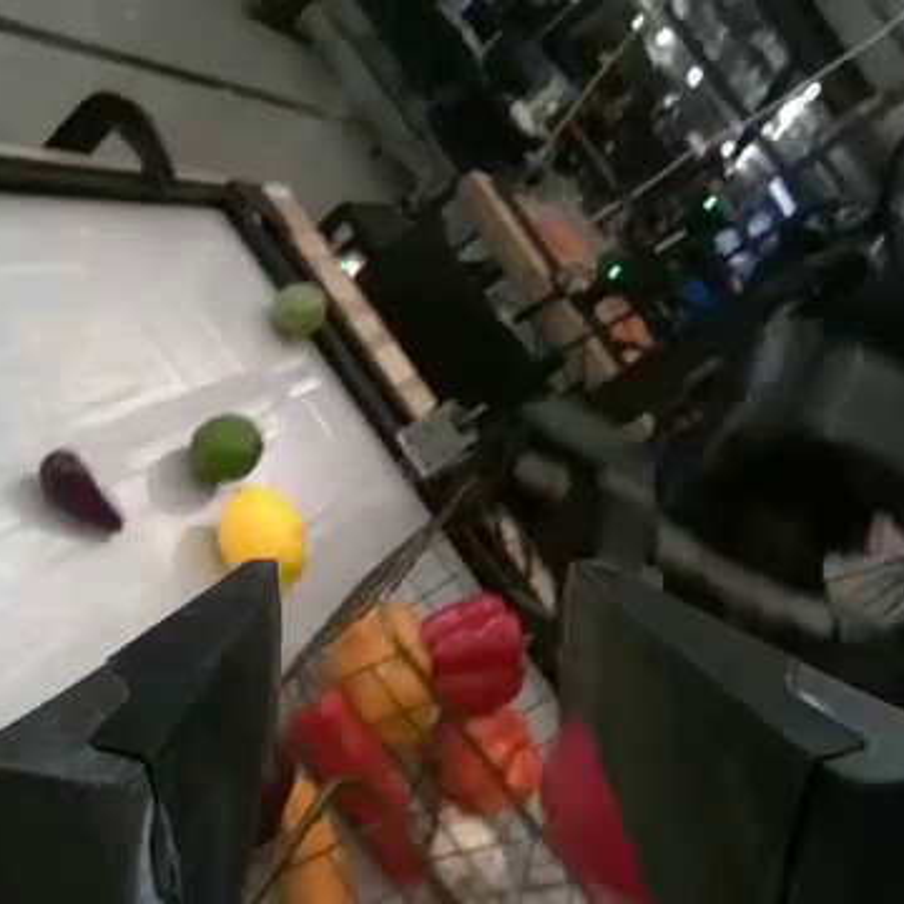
Operator: From this view, does the green round seen at column 222, row 448 appear wider than 3 inches? (Y/N)
Robot: N
Operator: In camera terms, the target is the green round seen at column 222, row 448: what left/right, up/down and forward/back move should the yellow round seen at column 259, row 533 make to get there? Answer in inches. Use signs: + is right and down and forward.
Robot: [-1.1, -2.1, 1.2]
